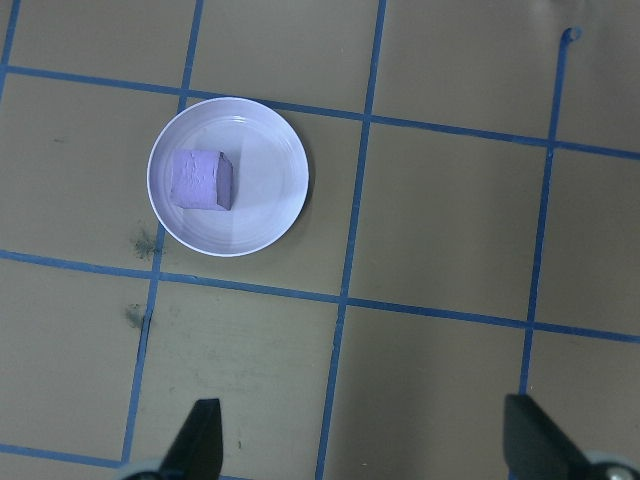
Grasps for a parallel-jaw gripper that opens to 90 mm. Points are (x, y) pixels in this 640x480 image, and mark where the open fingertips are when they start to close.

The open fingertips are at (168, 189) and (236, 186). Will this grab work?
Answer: Yes

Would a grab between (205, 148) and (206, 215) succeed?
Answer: Yes

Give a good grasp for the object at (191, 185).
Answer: [[168, 178], [238, 181]]

